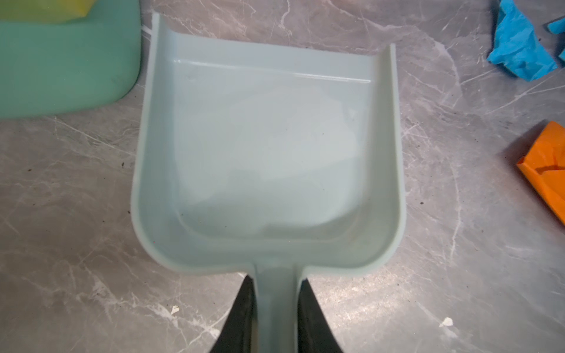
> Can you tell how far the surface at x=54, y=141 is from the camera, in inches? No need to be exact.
The distance between the lens and the surface at x=54, y=141 is 8 in.
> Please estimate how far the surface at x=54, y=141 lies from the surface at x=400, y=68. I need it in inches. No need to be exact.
The estimated distance from the surface at x=400, y=68 to the surface at x=54, y=141 is 14 in.
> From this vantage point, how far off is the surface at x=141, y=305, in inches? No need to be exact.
The estimated depth of the surface at x=141, y=305 from the camera is 7 in.
